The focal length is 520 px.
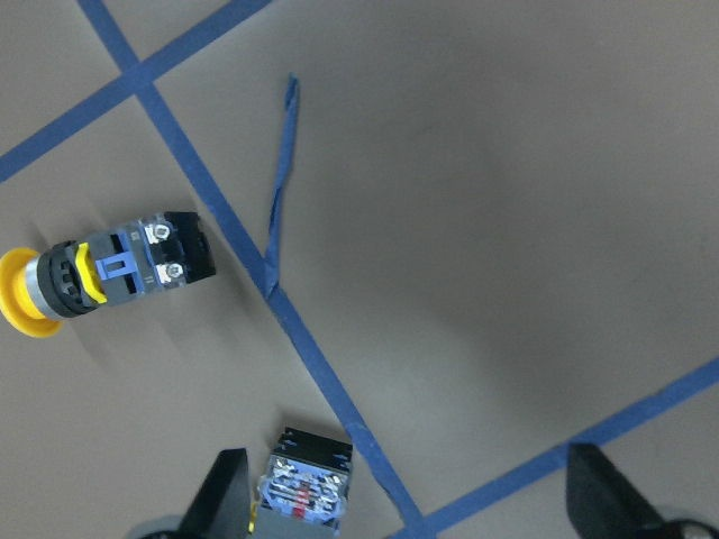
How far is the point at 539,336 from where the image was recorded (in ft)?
0.754

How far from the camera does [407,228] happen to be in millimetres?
229

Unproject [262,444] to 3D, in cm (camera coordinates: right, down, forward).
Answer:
(-4.6, 8.0, 24.1)

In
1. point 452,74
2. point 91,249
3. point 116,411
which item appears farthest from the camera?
point 116,411

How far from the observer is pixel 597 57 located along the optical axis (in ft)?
0.717

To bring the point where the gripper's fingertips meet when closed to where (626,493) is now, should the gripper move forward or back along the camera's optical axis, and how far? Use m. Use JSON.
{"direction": "back", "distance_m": 0.044}

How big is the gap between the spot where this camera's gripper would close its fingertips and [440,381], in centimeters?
7.8

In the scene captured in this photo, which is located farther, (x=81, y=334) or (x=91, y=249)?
(x=81, y=334)

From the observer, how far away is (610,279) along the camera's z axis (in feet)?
0.742

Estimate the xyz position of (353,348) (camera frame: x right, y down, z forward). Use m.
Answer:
(-0.004, 0.035, 0.235)

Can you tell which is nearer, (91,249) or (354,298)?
(91,249)

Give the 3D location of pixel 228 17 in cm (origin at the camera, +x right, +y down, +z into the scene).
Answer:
(-5.8, -11.0, 22.6)

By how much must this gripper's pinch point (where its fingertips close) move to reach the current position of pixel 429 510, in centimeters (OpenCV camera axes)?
(1.8, 5.2, 7.9)

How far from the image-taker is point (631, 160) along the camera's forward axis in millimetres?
221

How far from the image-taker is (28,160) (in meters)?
0.236

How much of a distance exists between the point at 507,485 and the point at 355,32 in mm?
212

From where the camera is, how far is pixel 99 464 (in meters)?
0.247

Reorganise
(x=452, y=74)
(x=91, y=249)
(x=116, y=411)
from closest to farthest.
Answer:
(x=91, y=249)
(x=452, y=74)
(x=116, y=411)

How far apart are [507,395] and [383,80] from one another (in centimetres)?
14.9

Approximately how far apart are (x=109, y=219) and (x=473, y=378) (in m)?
0.179

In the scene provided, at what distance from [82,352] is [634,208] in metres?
0.256

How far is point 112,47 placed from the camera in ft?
0.752

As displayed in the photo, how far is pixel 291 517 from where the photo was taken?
0.213 metres

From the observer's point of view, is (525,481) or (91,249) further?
(525,481)

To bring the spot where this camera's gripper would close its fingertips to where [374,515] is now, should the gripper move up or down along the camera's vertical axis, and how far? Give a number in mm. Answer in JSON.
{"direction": "down", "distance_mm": 56}

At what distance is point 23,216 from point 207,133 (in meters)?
0.095

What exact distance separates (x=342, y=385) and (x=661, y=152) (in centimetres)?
17.1
